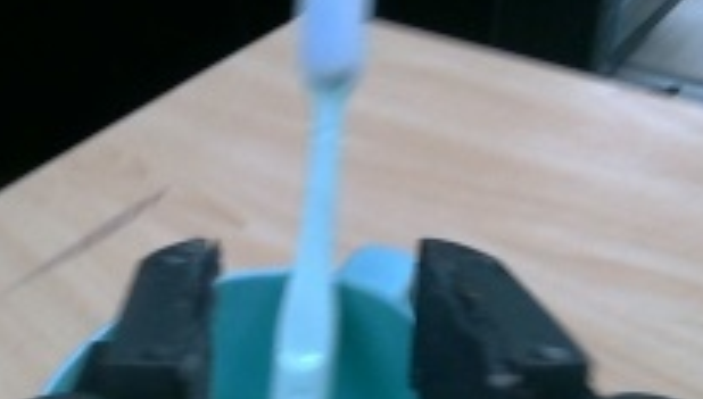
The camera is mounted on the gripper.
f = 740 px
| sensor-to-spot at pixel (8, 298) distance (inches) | 11.8 |
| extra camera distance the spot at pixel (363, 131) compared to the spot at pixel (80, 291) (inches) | 3.3 |
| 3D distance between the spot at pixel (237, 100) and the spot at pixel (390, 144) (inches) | 3.9 |
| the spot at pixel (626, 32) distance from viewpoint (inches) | 64.8 |
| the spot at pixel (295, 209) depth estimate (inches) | 13.2 |
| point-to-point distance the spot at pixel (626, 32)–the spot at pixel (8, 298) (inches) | 61.7 |
